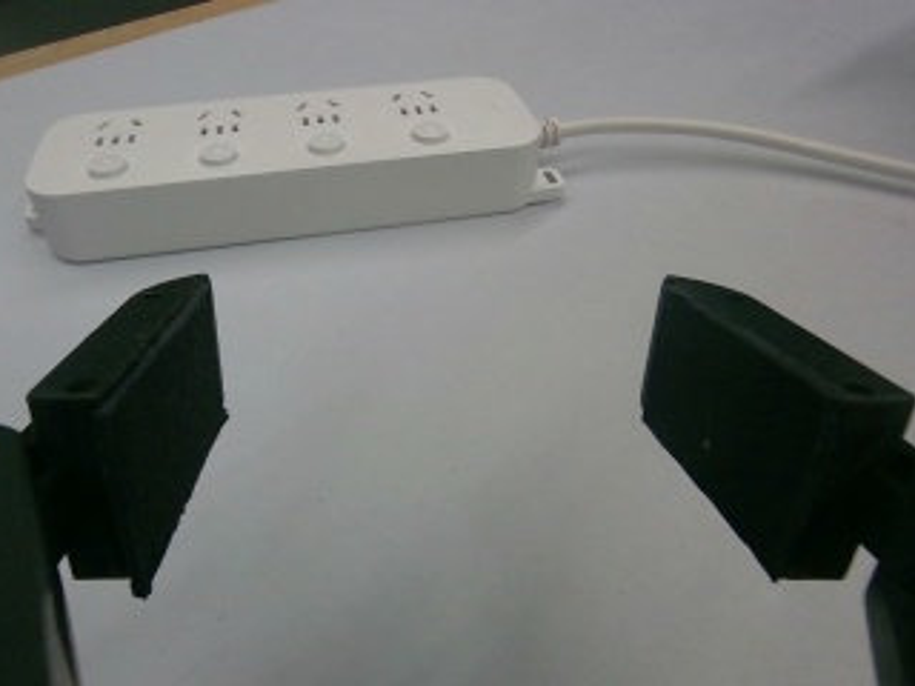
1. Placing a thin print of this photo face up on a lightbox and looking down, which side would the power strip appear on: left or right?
left
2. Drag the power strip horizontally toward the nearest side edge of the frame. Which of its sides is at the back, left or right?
right
